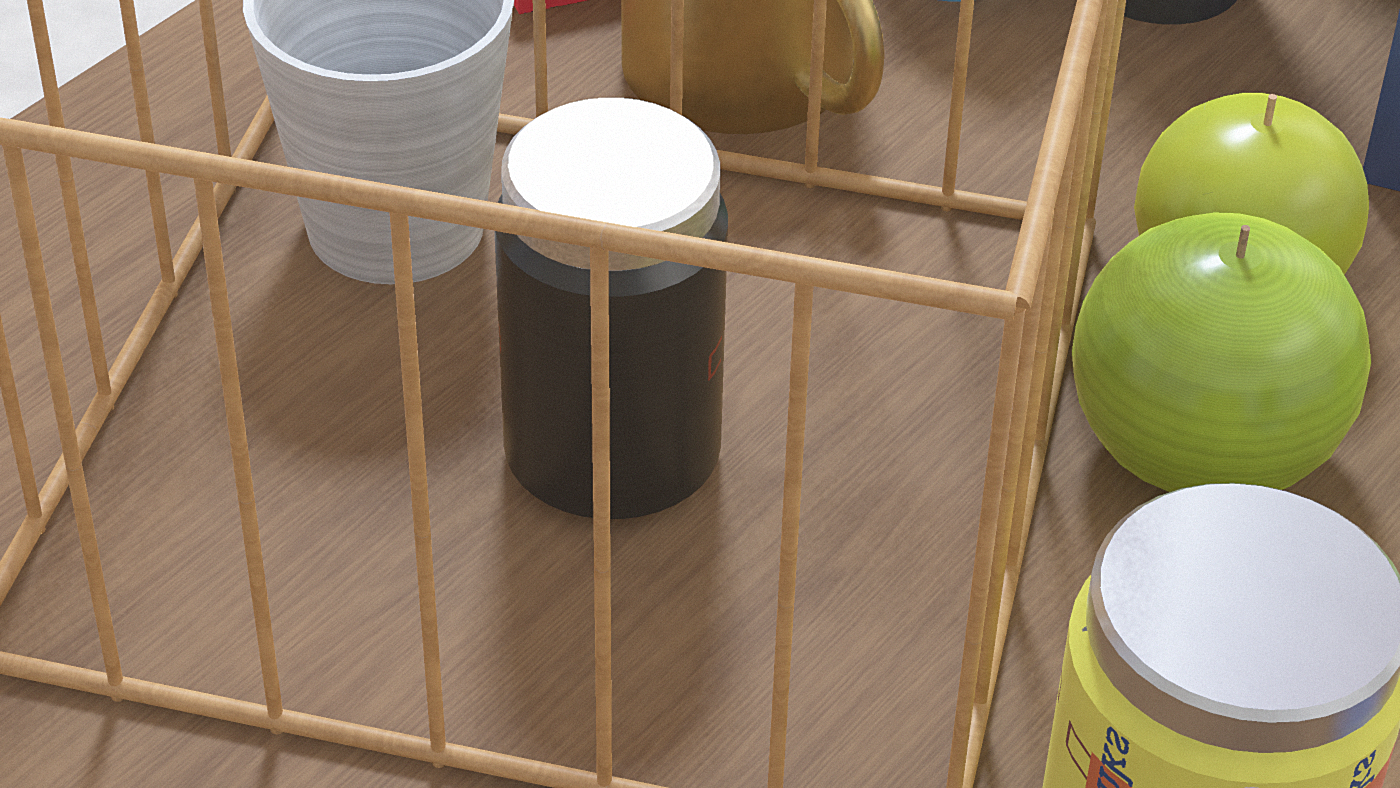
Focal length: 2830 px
<question>Give me the range from the camera to the cup @ (385,114).</question>
<answer>The camera is 832 mm from the cup @ (385,114).</answer>
<question>Would you say the jar @ (647,309) lies more than 500 mm from where the camera is? (yes/no)</question>
<answer>Yes</answer>
<question>Depth reading at the point at (111,686)?</question>
<answer>Looks like 764 mm.</answer>
